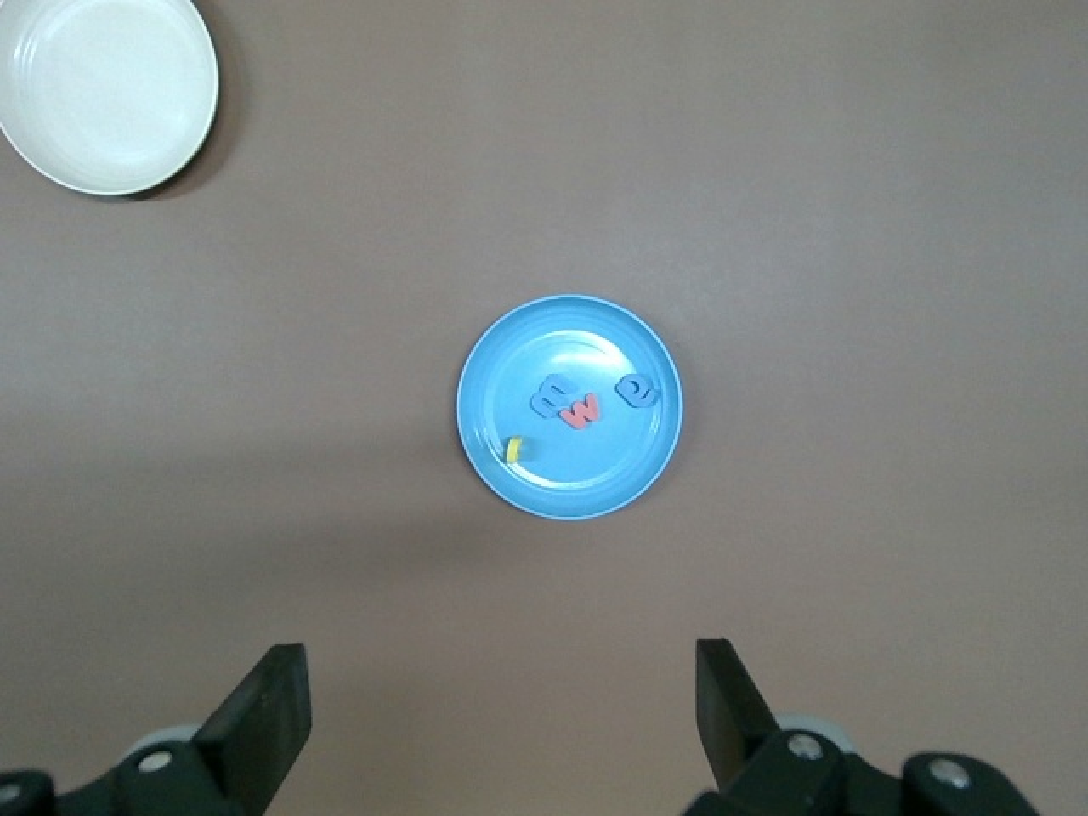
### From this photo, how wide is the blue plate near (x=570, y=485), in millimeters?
199 millimeters

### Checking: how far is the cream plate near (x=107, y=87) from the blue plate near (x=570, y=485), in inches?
21.4 inches

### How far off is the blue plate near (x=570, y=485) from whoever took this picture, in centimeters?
60.2 centimeters

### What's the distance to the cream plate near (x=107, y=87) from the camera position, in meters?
0.577 meters

